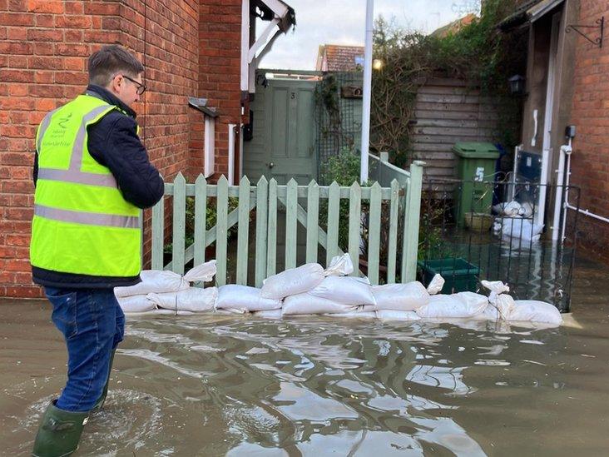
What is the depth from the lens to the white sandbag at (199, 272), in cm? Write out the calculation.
Edge pixels: (183, 279), (216, 266)
Real size parallel to the image plane ≈ 28.9 cm
Size in the image = √((216 − 183)² + (279 − 266)²) = 35 px
Focal length ≈ 710 px
Depth = focal length × real size ÷ size in the image = 710 × 28.9 ÷ 35 = 586.3 cm
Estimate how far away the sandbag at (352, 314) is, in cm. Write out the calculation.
Edge pixels: (324, 314), (375, 314)
Real size parallel to the image plane ≈ 40.2 cm
Size in the image = 375 − 324 = 51 px
Depth = focal length × real size ÷ size in the image = 710 × 40.2 ÷ 51 = 559.6 cm
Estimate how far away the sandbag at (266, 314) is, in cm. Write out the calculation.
Edge pixels: (253, 315), (282, 313)
Real size parallel to the image plane ≈ 22.2 cm
Size in the image = √((282 − 253)² + (315 − 313)²) = 29 px
Depth = focal length × real size ÷ size in the image = 710 × 22.2 ÷ 29 = 543.5 cm
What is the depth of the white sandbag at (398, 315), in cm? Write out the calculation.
Edge pixels: (375, 315), (418, 316)
Real size parallel to the image plane ≈ 33.9 cm
Size in the image = √((418 − 375)² + (316 − 315)²) = 43 px
Depth = focal length × real size ÷ size in the image = 710 × 33.9 ÷ 43 = 559.7 cm
